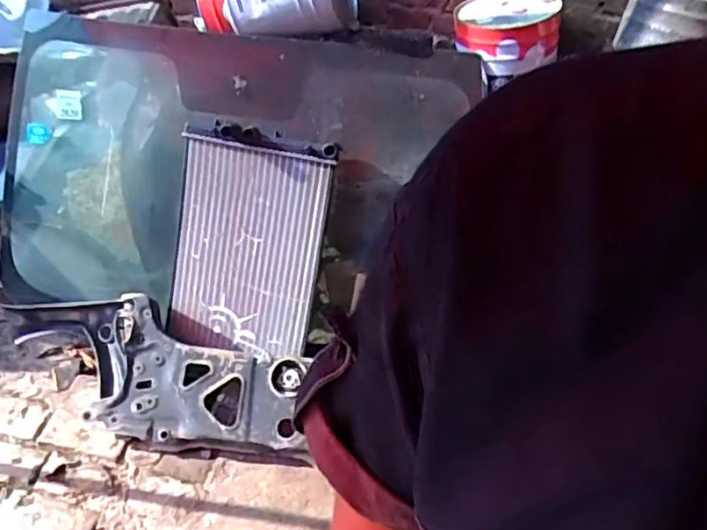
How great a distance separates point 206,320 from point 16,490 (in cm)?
59.9

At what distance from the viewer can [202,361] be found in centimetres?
160.0

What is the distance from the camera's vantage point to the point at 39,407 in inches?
65.52

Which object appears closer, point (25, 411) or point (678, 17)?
point (678, 17)

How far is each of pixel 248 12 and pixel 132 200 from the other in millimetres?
575

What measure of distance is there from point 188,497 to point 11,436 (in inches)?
19.44

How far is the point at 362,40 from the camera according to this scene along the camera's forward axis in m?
1.592

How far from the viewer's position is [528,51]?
1.486m

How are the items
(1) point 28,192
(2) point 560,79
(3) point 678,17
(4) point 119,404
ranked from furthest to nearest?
(1) point 28,192 > (4) point 119,404 > (3) point 678,17 > (2) point 560,79

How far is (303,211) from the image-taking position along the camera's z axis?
1624mm

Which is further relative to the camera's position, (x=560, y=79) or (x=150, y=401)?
(x=150, y=401)

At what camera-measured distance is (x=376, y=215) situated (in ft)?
5.726

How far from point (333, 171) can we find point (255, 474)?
79.1cm

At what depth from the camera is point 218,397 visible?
1612mm

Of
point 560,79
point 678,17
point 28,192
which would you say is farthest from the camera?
point 28,192

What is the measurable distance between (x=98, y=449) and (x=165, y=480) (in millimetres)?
198

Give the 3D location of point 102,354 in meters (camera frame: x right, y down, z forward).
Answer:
(-0.724, 0.257, 1.797)

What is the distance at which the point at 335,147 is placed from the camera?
1.531 m

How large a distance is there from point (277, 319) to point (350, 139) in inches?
20.59

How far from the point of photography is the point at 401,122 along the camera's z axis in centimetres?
160.7

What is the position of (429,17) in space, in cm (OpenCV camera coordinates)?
(20.6, -67.2, 168.5)

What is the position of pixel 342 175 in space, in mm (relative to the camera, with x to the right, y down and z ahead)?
(-30, -231, 1597)

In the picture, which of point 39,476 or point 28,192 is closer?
point 39,476
